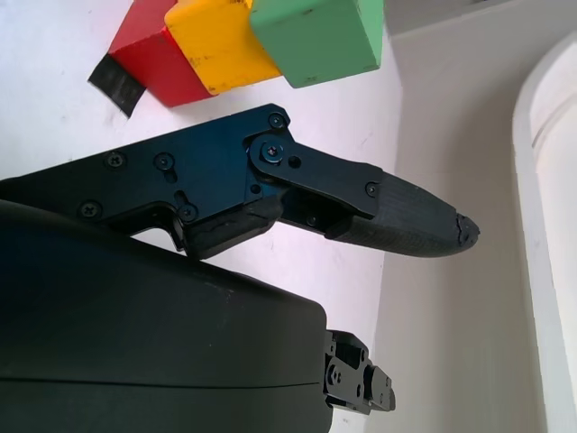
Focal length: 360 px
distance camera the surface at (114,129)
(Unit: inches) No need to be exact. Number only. 8
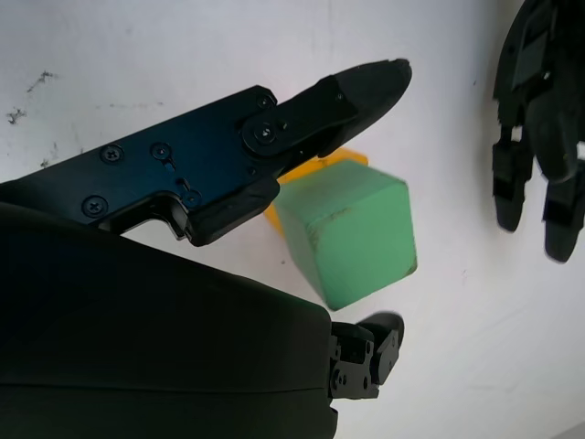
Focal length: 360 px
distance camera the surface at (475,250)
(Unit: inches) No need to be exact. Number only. 15
